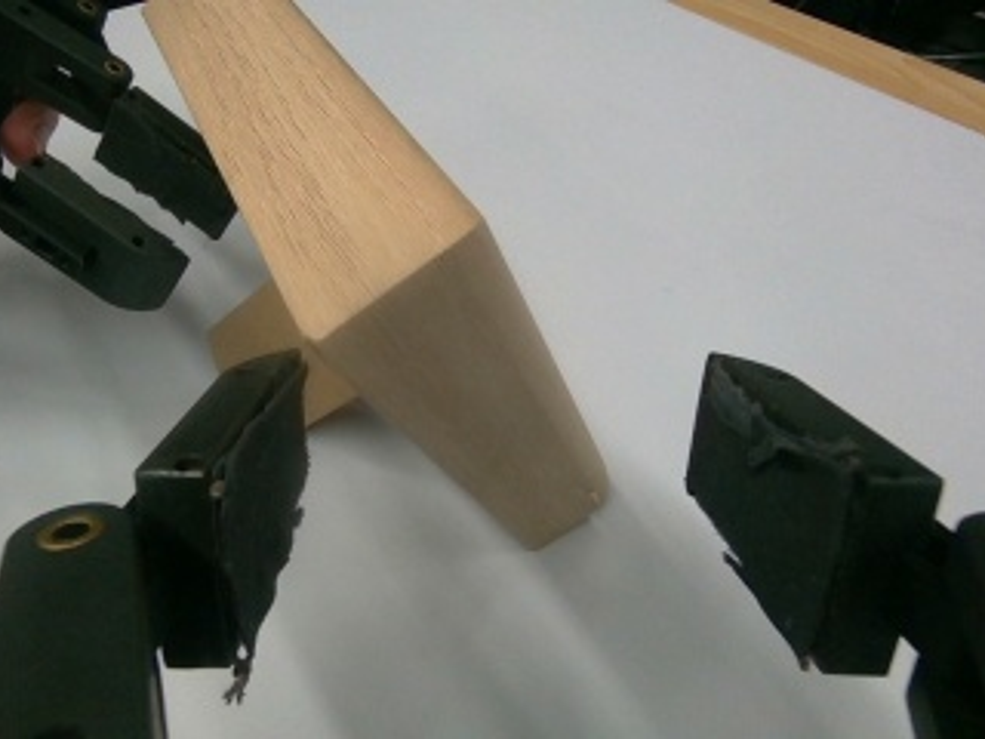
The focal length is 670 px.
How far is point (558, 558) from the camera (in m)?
0.185
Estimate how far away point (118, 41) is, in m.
0.392
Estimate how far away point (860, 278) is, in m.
0.248
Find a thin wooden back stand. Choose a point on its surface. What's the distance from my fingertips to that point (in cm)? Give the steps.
Where the fingertips would meet: at (485, 420), depth ≈ 11.2 cm
Thin wooden back stand: at (395, 300), depth ≈ 9.1 cm
Forward = object depth - fingertip depth = 9.1 - 11.2 = -2.1 cm
Right of the fingertips ≈ -1.4 cm
Down from the fingertips ≈ -1.8 cm
Straight-line distance = √(forward² + right² + down²) = √((-2.1)² + (-1.4)² + (-1.8)²) = 3.1 cm
